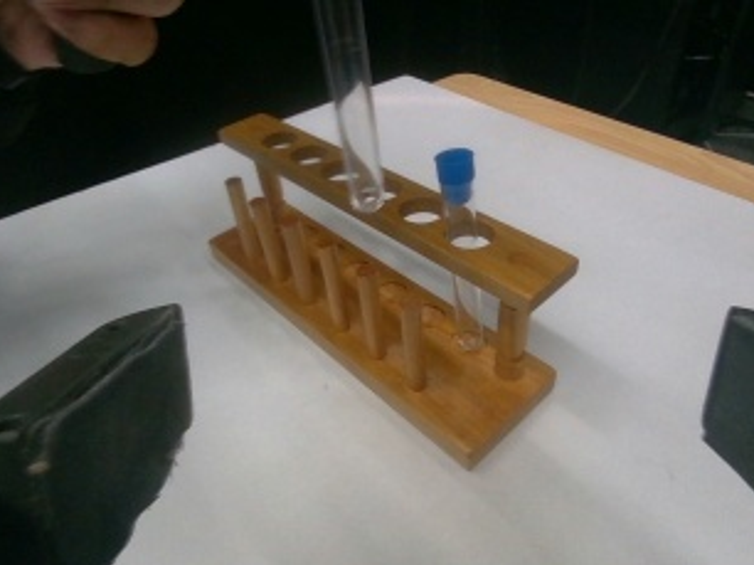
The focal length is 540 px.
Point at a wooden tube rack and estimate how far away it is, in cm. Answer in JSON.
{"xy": [466, 393], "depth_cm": 26.2}
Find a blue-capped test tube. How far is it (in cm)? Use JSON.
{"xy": [454, 161], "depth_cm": 21.8}
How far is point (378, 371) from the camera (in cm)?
27.6
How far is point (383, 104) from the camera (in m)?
0.571
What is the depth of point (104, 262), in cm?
39.0
